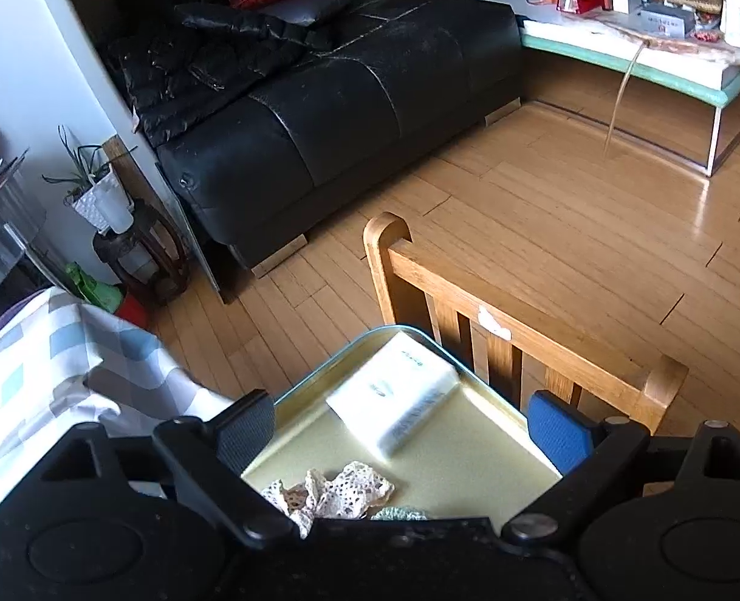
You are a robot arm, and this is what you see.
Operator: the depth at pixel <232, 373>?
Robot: Somewhere near 89.8cm.
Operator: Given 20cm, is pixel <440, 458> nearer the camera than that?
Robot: nope
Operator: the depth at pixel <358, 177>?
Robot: The camera is 103.8cm from pixel <358, 177>.
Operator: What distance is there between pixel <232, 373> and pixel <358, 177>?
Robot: Roughly 52.5cm.
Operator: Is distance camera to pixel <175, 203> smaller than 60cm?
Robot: nope
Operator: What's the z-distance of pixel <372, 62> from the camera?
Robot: The camera is 91.4cm from pixel <372, 62>.
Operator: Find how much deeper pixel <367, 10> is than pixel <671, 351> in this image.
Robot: About 55.7cm further away.
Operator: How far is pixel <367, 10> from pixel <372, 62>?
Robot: Looks like 43.8cm.
